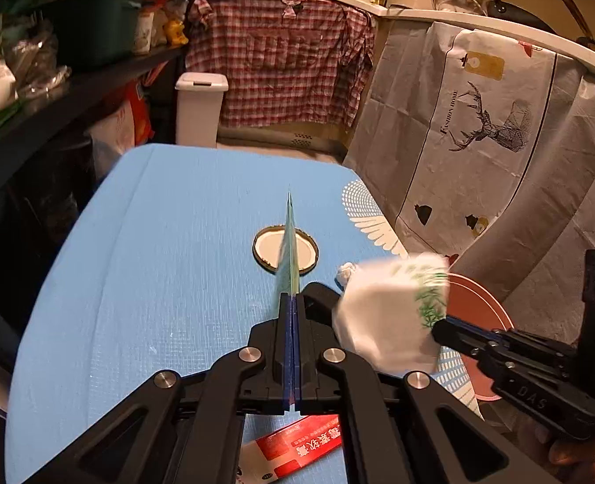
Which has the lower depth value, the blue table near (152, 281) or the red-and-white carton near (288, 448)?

The red-and-white carton

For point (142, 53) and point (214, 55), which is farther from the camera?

Point (214, 55)

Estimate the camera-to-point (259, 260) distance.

11.9in

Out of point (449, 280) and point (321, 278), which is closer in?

Point (321, 278)

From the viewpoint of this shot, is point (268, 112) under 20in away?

Nope

